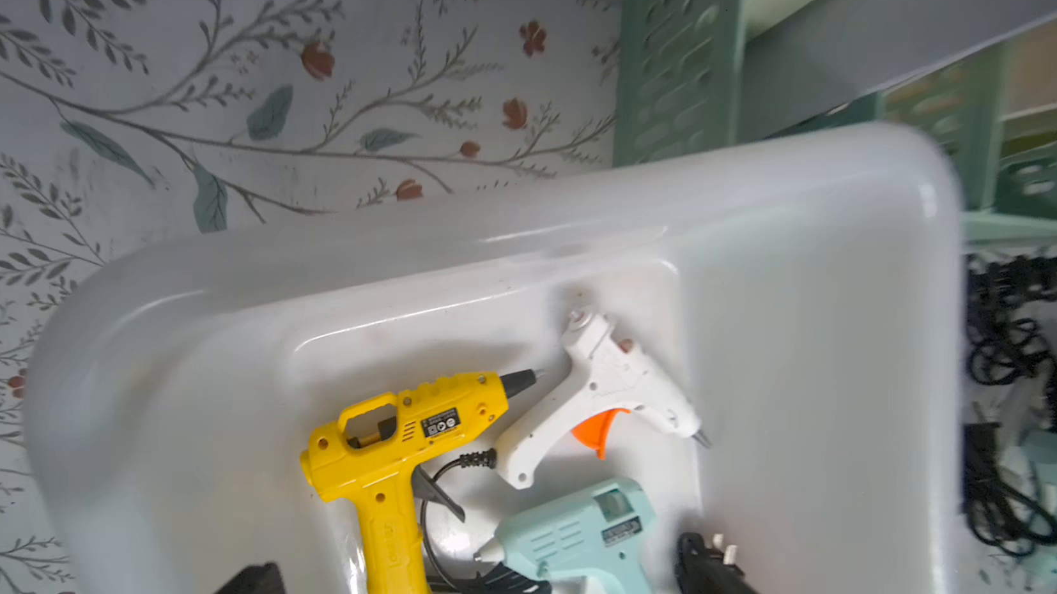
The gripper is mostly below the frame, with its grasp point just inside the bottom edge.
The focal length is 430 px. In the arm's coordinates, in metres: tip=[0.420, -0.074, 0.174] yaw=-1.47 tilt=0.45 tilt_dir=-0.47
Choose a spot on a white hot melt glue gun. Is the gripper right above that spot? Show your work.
White hot melt glue gun: at (617, 382)
Where the gripper would land: (415, 425)
Offset right in the image ≈ 0.117 m
Offset up in the image ≈ 0.013 m
Image right, in the arm's axes = (cos(yaw), sin(yaw)) = (cos(-1.47), sin(-1.47)) = (0.101, -0.995)
Image up, in the arm's axes = (-sin(yaw), cos(yaw)) = (0.995, 0.101)
Move = offset right × image right + offset up × image up = 0.117 × (0.101, -0.995) + 0.013 × (0.995, 0.101) = (0.025, -0.115) m
New position = tip + move = (0.420, -0.074) + (0.025, -0.115) = (0.445, -0.189) m
Length of the move = √(0.025² + (-0.115)²) = 0.118 m
Lined up (within 0.02 m)? 0.118 ≥ 0.02, so no
